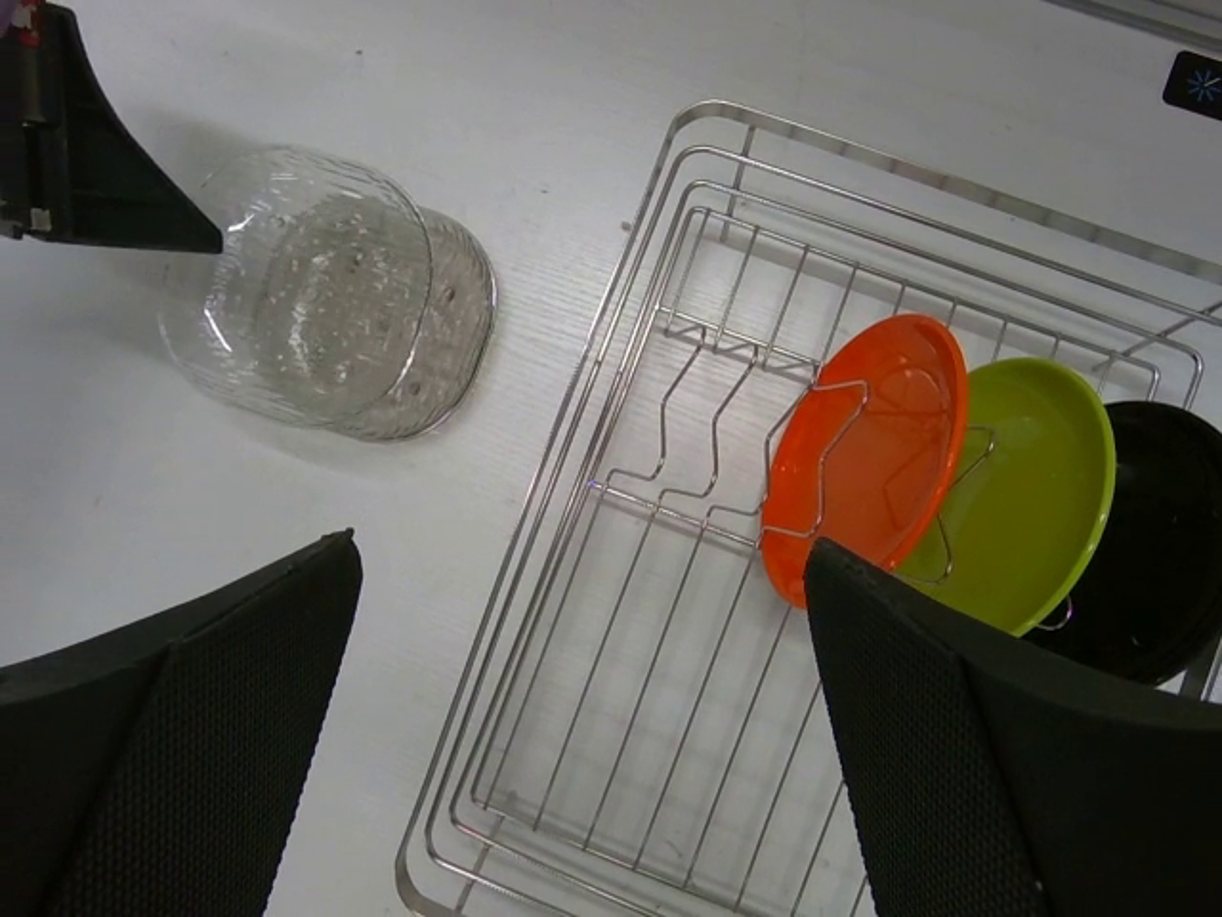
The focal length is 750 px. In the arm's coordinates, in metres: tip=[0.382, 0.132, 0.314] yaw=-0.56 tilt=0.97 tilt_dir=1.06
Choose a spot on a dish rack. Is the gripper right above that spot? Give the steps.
Dish rack: at (634, 759)
Spot straight below the gripper: (636, 538)
Gap right in the image ≈ 0.000 m
Gap up in the image ≈ -0.130 m
Image right, in the arm's axes = (cos(yaw), sin(yaw)) = (cos(-0.56), sin(-0.56)) = (0.847, -0.531)
Image up, in the arm's axes = (-sin(yaw), cos(yaw)) = (0.531, 0.847)
Move = gap right × image right + gap up × image up = 0.000 × (0.847, -0.531) + (-0.130) × (0.531, 0.847) = (-0.069, -0.110) m
New position = tip + move = (0.382, 0.132) + (-0.069, -0.110) = (0.313, 0.022) m
Length of the move = √((-0.069)² + (-0.110)²) = 0.130 m
Lined up (within 0.02 m)? 0.130 ≥ 0.02, so no
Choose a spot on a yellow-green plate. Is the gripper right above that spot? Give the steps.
Yellow-green plate: at (1024, 514)
Spot straight below the gripper: (636, 538)
Gap right in the image ≈ 0.177 m
Gap up in the image ≈ 0.012 m
Image right, in the arm's axes = (cos(yaw), sin(yaw)) = (cos(-0.56), sin(-0.56)) = (0.847, -0.531)
Image up, in the arm's axes = (-sin(yaw), cos(yaw)) = (0.531, 0.847)
Move = gap right × image right + gap up × image up = 0.177 × (0.847, -0.531) + 0.012 × (0.531, 0.847) = (0.156, -0.084) m
New position = tip + move = (0.382, 0.132) + (0.156, -0.084) = (0.538, 0.048) m
Length of the move = √(0.156² + (-0.084)²) = 0.177 m
Lined up (within 0.02 m)? 0.177 ≥ 0.02, so no
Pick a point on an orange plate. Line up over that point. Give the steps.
Orange plate: at (884, 476)
Spot straight below the gripper: (636, 538)
Gap right in the image ≈ 0.114 m
Gap up in the image ≈ 0.029 m
Image right, in the arm's axes = (cos(yaw), sin(yaw)) = (cos(-0.56), sin(-0.56)) = (0.847, -0.531)
Image up, in the arm's axes = (-sin(yaw), cos(yaw)) = (0.531, 0.847)
Move = gap right × image right + gap up × image up = 0.114 × (0.847, -0.531) + 0.029 × (0.531, 0.847) = (0.112, -0.036) m
New position = tip + move = (0.382, 0.132) + (0.112, -0.036) = (0.494, 0.096) m
Length of the move = √(0.112² + (-0.036)²) = 0.118 m
Lined up before the move (within 0.02 m)? 0.118 ≥ 0.02, so no
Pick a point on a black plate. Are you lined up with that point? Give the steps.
Black plate: at (1148, 597)
Spot straight below the gripper: (636, 538)
Gap right in the image ≈ 0.224 m
Gap up in the image ≈ -0.022 m
Image right, in the arm's axes = (cos(yaw), sin(yaw)) = (cos(-0.56), sin(-0.56)) = (0.847, -0.531)
Image up, in the arm's axes = (-sin(yaw), cos(yaw)) = (0.531, 0.847)
Move = gap right × image right + gap up × image up = 0.224 × (0.847, -0.531) + (-0.022) × (0.531, 0.847) = (0.178, -0.138) m
New position = tip + move = (0.382, 0.132) + (0.178, -0.138) = (0.560, -0.006) m
Length of the move = √(0.178² + (-0.138)²) = 0.225 m
Lined up (within 0.02 m)? 0.225 ≥ 0.02, so no
